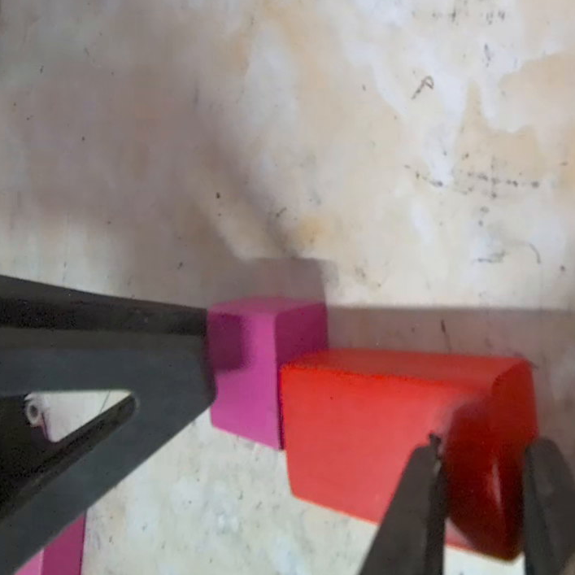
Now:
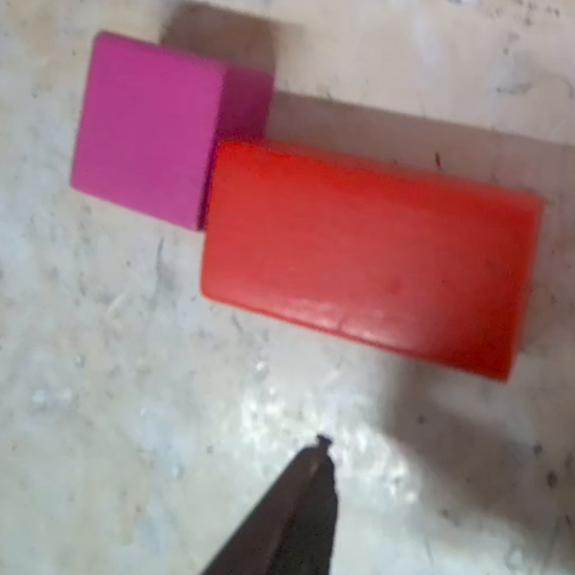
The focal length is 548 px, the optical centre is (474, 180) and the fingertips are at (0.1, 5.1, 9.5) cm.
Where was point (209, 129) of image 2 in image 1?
[273, 358]
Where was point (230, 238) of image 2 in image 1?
[299, 449]
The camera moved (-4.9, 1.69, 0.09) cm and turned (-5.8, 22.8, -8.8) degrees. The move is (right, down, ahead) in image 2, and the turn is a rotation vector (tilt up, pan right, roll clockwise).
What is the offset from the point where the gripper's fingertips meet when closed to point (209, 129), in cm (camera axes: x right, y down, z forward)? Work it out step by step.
Same point in image 1: (273, 358)
Lens distortion: small
With the camera's turn undone = (273, 358) rotated by (5.8, -22.8, 8.8) degrees = (-54, 279)
Shift in x = -54 - 209 = -263 px
Pixels from centre = -54 - 474 = -528 px
Depth = (focal length * move right - pixels from centre * move ahead) / shift = (548 * (-4.9) - (-528) * 0.09) / (-263) = (-2685.2 - (-47.52)) / (-263) = -2637.68 / (-263) = 10.0 cm
Right of the camera = (x - centre x) * depth / focal length = (209 - 474) * 10.0 / 548 = -4.8 cm
Down from the camera = (y - centre y) * depth / focal length = (129 - 180) * 10.0 / 548 = -0.9 cm
From the fingertips = (right, down, depth) - fingertips = (-4.8, -0.9, 10.0) - (0.1, 5.1, 9.5) = (-4.9, -6.0, 0.5) cm
Would the fingertips close on that exact spot? no
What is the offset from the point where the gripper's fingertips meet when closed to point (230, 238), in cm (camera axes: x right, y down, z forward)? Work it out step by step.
Same point in image 1: (299, 449)
Lens distortion: small
With the camera's turn undone = (299, 449) rotated by (5.8, -22.8, 8.8) degrees = (-25, 388)
Shift in x = -25 - 230 = -255 px
Pixels from centre = -25 - 474 = -499 px
Depth = (focal length * move right - pixels from centre * move ahead) / shift = (548 * (-4.9) - (-499) * 0.09) / (-255) = (-2685.2 - (-44.91)) / (-255) = -2640.29 / (-255) = 10.4 cm
Right of the camera = (x - centre x) * depth / focal length = (230 - 474) * 10.4 / 548 = -4.6 cm
Down from the camera = (y - centre y) * depth / focal length = (238 - 180) * 10.4 / 548 = 1.1 cm
From the fingertips = (right, down, depth) - fingertips = (-4.6, 1.1, 10.4) - (0.1, 5.1, 9.5) = (-4.7, -4.0, 0.9) cm
Would the fingertips close on that exact spot? no
